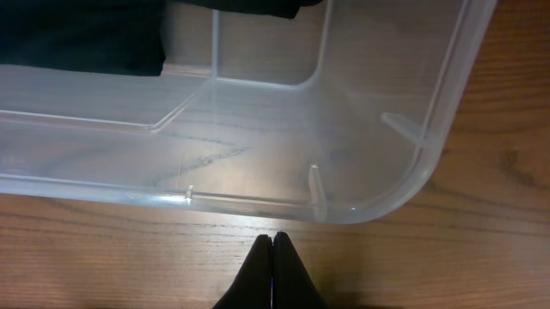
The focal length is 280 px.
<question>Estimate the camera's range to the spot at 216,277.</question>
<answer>Approximately 11.2 inches.</answer>
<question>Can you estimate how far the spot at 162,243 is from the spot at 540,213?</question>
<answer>Approximately 13.8 inches.</answer>
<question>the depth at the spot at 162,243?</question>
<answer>Approximately 10.5 inches.</answer>
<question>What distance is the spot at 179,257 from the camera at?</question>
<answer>Approximately 10.8 inches.</answer>
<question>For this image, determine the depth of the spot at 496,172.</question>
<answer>Approximately 9.2 inches.</answer>
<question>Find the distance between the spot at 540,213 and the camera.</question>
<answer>Approximately 9.9 inches.</answer>
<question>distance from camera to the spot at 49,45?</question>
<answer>Approximately 6.4 inches.</answer>
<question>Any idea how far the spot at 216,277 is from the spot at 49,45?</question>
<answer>Approximately 9.4 inches.</answer>
